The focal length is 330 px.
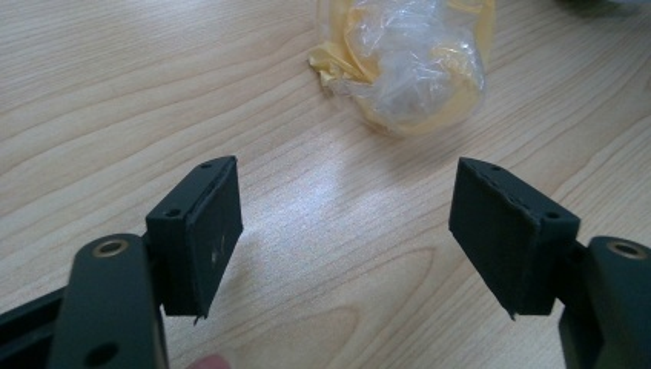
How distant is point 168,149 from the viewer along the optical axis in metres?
0.14

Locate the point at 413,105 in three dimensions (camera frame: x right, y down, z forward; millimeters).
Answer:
(36, -32, 134)

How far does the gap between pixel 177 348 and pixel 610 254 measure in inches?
4.64

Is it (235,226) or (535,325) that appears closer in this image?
(235,226)

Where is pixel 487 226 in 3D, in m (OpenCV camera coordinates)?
(0.042, 0.011, 0.085)

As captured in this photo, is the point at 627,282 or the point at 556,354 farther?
the point at 556,354

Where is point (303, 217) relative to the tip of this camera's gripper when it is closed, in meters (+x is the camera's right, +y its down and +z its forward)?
(-0.014, 0.018, 0.024)

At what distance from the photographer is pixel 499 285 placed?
82 millimetres

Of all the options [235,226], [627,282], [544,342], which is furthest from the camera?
[544,342]

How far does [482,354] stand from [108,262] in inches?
4.70

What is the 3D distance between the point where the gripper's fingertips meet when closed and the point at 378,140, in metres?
0.05

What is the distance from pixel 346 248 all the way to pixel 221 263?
54 mm

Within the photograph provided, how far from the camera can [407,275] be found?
0.414ft

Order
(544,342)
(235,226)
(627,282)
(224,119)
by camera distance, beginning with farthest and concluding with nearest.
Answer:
(224,119)
(544,342)
(235,226)
(627,282)

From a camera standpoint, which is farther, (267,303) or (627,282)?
(267,303)

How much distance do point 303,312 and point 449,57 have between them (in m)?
0.11

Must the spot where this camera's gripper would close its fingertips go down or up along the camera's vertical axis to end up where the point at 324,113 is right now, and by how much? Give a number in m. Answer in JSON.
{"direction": "up", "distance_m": 0.029}

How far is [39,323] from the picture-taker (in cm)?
6.0

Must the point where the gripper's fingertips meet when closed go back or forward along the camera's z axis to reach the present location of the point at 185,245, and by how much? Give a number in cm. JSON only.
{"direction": "back", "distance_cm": 3.8}

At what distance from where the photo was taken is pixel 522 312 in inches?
3.02

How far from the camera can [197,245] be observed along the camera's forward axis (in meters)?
0.07

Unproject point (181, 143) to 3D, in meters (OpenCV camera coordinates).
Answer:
(-0.061, -0.017, 0.140)

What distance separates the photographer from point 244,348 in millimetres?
109

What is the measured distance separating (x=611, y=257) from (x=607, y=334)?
1.7 centimetres

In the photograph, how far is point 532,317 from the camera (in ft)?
0.41

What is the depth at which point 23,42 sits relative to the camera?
0.502 ft
